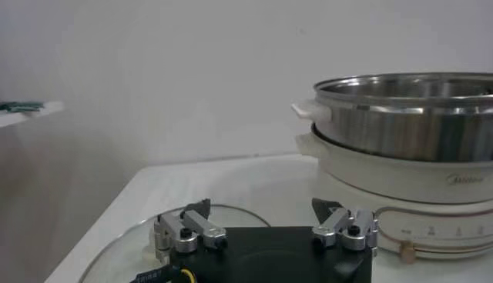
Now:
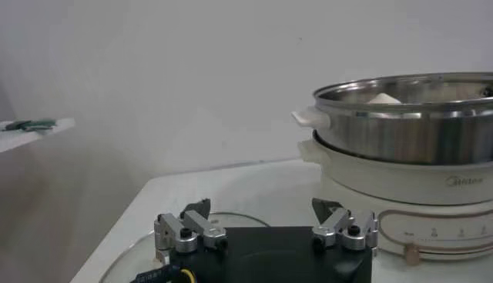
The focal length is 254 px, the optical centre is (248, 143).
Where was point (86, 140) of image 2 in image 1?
[76, 126]
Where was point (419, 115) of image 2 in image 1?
[421, 111]
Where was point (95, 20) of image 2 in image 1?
[89, 0]
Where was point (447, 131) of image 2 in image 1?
[449, 128]
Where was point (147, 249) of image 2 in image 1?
[137, 239]
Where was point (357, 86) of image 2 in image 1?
[357, 82]
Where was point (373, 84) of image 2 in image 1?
[374, 81]
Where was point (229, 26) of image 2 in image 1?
[229, 14]
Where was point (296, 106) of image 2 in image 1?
[293, 100]
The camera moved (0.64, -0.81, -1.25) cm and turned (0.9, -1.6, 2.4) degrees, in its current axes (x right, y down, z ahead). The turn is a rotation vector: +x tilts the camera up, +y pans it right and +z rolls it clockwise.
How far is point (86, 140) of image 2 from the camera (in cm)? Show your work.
Match in image 1: (76, 126)
Lens distortion: small
Without the rotation = (76, 126) rotated by (-0.9, 1.6, -2.4) degrees = (86, 137)
Parallax in y = 137 - 140 = -3 px, too small to triangulate
Estimated depth: about 70.0 cm
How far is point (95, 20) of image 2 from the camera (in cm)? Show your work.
Match in image 1: (89, 0)
Lens distortion: small
Without the rotation = (89, 0) rotated by (-0.9, 1.6, -2.4) degrees = (94, 14)
Parallax in y = 14 - 20 = -6 px, too small to triangulate
Estimated depth: about 60.8 cm
